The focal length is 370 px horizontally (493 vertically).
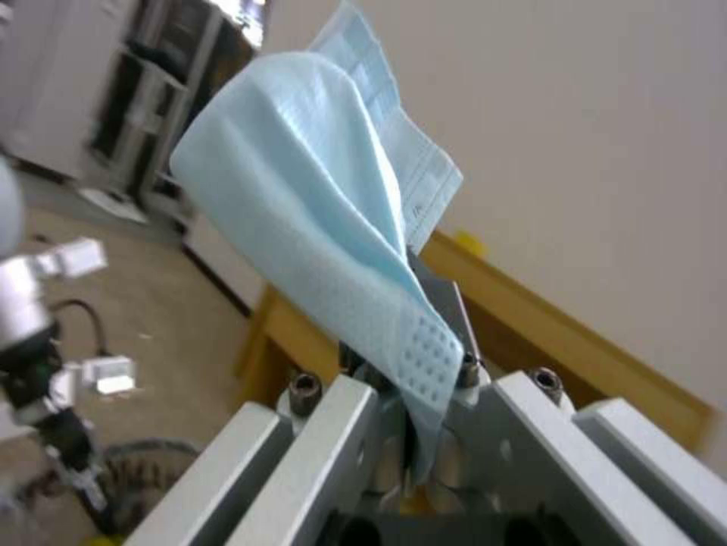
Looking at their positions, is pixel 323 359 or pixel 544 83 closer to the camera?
pixel 323 359

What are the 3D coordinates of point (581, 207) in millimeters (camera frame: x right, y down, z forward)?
(761, -172, 1296)

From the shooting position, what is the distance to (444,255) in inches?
46.84

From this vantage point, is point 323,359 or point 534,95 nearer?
point 323,359

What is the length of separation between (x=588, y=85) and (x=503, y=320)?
72.9cm

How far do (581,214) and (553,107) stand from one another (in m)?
0.317

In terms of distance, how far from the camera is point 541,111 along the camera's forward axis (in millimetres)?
1372

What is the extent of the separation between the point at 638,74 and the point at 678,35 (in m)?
0.127

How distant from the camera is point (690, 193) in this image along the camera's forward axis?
1.163 metres

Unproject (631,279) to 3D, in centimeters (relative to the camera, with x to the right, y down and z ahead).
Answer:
(88.5, 1.7, 122.0)

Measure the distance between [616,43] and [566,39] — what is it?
15.5 centimetres

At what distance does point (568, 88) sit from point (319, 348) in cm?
112.9

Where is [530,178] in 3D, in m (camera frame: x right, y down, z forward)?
(0.618, -0.263, 1.376)

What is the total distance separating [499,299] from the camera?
44.96 inches

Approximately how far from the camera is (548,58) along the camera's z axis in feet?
4.483

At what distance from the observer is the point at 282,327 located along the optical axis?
1.028 metres

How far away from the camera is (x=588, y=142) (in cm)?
129.6

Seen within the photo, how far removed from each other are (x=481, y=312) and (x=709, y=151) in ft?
2.601

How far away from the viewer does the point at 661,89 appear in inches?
47.37

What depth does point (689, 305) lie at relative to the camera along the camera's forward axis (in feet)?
3.764
